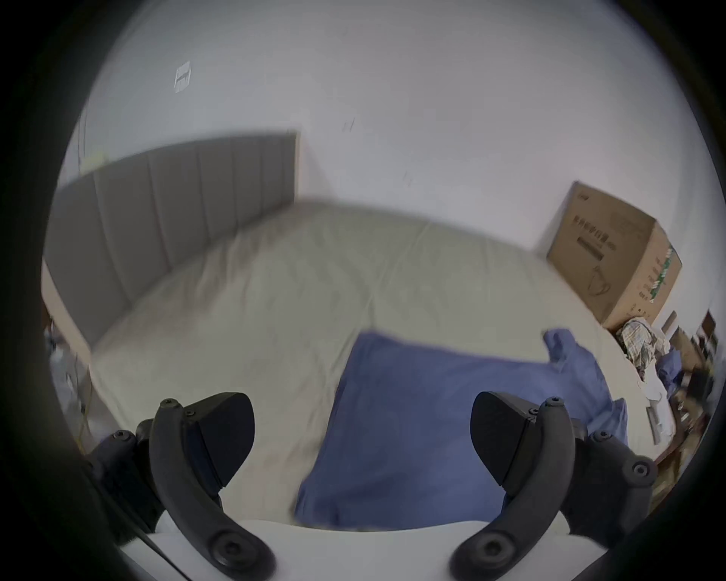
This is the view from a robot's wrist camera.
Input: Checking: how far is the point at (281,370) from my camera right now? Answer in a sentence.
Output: From the look of it, the point at (281,370) is 30.0 cm from the camera.
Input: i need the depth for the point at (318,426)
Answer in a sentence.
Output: Relative to the camera, the point at (318,426) sits at a depth of 24.1 cm.
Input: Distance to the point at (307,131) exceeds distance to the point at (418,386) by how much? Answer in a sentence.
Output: Measured from the camera, the point at (307,131) sits behind the point at (418,386) by 58.9 cm.
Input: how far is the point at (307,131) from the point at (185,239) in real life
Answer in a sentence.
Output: Measured in 3D, the distance from the point at (185,239) to the point at (307,131) is 83.3 cm.
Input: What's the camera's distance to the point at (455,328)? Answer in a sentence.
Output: The camera is separated from the point at (455,328) by 41.4 cm.
